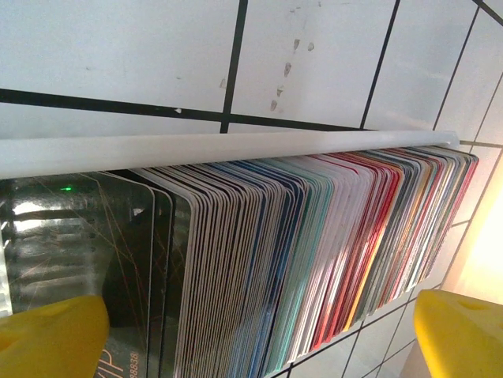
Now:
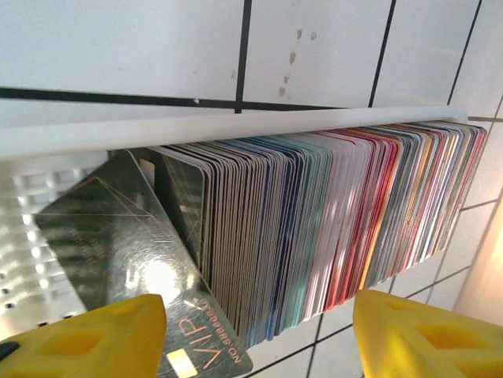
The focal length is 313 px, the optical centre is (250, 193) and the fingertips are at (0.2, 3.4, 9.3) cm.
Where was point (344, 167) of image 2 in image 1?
[345, 198]
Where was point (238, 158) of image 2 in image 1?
[229, 189]
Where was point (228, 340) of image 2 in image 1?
out of view
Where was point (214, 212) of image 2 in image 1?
[199, 254]
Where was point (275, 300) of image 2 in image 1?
[260, 345]
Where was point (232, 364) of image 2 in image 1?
out of view
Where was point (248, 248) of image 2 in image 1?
[234, 292]
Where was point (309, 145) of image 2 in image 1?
[308, 173]
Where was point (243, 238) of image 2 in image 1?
[229, 281]
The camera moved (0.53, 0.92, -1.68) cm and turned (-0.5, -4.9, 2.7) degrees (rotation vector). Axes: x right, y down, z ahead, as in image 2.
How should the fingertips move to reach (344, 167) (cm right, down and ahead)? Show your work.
Match in image 1: (345, 198)
Lens distortion: small
With the camera's turn undone = (345, 198) rotated by (0.5, 4.9, -2.7) degrees = (375, 190)
Shift in x = 375 - 344 = 31 px
Pixels from centre = 375 - 250 = 125 px
Depth = (focal length * move right - pixels from centre * move ahead) / shift = (313 * 0.53 - 125 * (-1.68)) / 31 = (165.89 - (-210)) / 31 = 375.89 / 31 = 12.1 cm
Right of the camera = (x - centre x) * depth / focal length = (344 - 250) * 12.1 / 313 = 3.6 cm
Down from the camera = (y - centre y) * depth / focal length = (167 - 193) * 12.1 / 313 = -1.0 cm
Offset = (right, down, depth) - fingertips = (3.6, -1.0, 12.1) - (0.2, 3.4, 9.3) = (3.4, -4.4, 2.8) cm
Would the fingertips close on that exact spot? no
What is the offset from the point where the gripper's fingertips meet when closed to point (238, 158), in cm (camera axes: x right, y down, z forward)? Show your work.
Match in image 1: (229, 189)
Lens distortion: small
With the camera's turn undone = (229, 189) rotated by (0.5, 4.9, -2.7) degrees = (256, 187)
Shift in y = 187 - 158 = 29 px
Pixels from centre = 187 - 193 = -6 px
Depth = (focal length * move down - pixels from centre * move ahead) / shift = (313 * 0.92 - (-6) * (-1.68)) / 29 = (287.96 - 10.08) / 29 = 277.88 / 29 = 9.6 cm
Right of the camera = (x - centre x) * depth / focal length = (238 - 250) * 9.6 / 313 = -0.4 cm
Down from the camera = (y - centre y) * depth / focal length = (158 - 193) * 9.6 / 313 = -1.1 cm
Offset = (right, down, depth) - fingertips = (-0.4, -1.1, 9.6) - (0.2, 3.4, 9.3) = (-0.6, -4.5, 0.3) cm
Would the fingertips close on that exact spot? no
